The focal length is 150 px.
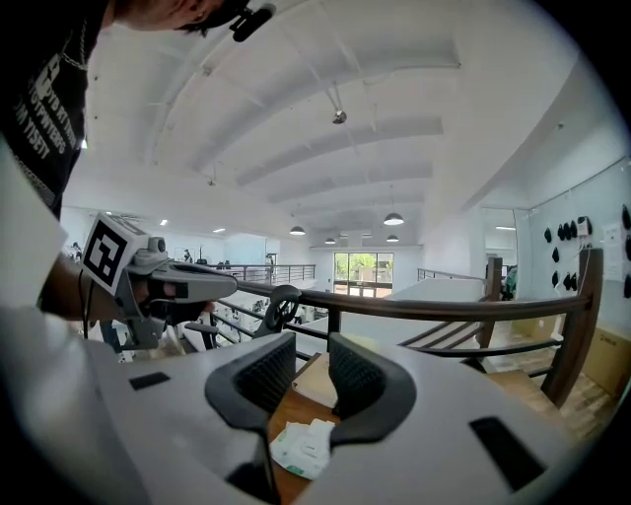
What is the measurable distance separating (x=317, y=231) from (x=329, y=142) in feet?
12.370

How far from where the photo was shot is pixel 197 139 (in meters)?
2.067

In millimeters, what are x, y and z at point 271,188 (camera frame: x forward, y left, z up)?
(4311, 1340, 2183)

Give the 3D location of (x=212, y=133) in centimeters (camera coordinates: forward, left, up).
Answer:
(203.4, 196.2, 241.0)

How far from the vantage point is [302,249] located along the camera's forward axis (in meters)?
6.062

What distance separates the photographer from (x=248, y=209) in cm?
464.6

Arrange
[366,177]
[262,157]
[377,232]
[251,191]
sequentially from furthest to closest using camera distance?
[377,232] > [251,191] > [366,177] > [262,157]

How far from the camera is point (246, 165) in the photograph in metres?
3.193

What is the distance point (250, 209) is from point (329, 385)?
5254 millimetres

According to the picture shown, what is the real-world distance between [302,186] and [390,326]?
4133 millimetres

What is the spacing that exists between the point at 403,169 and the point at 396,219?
4.327ft

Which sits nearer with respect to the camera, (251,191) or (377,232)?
(251,191)

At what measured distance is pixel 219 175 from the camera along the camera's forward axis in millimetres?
3381

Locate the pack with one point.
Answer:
(306, 446)

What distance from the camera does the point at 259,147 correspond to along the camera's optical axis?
2.676 m

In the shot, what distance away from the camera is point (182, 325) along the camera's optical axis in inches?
65.72

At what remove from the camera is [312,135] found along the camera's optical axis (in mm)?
2442

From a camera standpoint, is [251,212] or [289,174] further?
[251,212]
